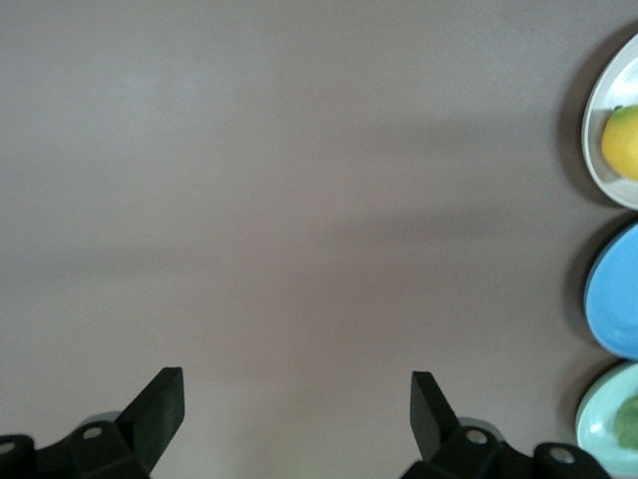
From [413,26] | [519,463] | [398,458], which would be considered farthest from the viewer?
[398,458]

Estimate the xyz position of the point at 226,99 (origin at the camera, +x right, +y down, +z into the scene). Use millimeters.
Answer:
(-95, -144, 384)

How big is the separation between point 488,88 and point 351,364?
0.354 m

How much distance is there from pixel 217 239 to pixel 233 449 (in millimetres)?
306

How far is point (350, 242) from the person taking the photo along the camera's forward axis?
439 millimetres

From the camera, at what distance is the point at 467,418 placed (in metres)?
0.528

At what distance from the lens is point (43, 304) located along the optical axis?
17.61 inches

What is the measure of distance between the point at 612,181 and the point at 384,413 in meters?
0.390

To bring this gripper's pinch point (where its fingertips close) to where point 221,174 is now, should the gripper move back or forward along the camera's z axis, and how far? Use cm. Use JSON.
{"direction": "forward", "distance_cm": 24.4}

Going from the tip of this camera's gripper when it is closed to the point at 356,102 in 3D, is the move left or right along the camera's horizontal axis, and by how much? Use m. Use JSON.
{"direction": "right", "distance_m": 0.045}

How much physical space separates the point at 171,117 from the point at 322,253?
213mm

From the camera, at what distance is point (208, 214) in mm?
421

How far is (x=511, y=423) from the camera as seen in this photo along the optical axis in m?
0.535

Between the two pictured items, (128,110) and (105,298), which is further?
(105,298)

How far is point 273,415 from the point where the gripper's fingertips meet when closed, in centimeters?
39.1

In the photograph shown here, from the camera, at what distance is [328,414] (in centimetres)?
51.7

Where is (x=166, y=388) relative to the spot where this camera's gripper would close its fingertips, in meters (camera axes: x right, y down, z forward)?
(-0.044, -0.012, -0.030)

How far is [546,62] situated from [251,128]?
0.306 metres

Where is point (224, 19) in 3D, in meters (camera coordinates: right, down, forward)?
(-0.092, -0.211, 0.362)

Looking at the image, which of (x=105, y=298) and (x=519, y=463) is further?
(x=105, y=298)

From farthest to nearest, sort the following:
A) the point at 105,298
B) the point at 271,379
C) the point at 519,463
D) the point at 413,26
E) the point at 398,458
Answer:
the point at 398,458, the point at 271,379, the point at 105,298, the point at 413,26, the point at 519,463

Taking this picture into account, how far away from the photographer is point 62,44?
362 mm

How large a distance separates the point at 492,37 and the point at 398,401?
441 mm

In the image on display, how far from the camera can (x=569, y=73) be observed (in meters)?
0.390

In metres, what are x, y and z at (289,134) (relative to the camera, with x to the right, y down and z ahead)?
(-0.034, -0.113, 0.398)

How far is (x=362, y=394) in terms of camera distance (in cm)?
50.8

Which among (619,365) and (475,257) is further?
(619,365)
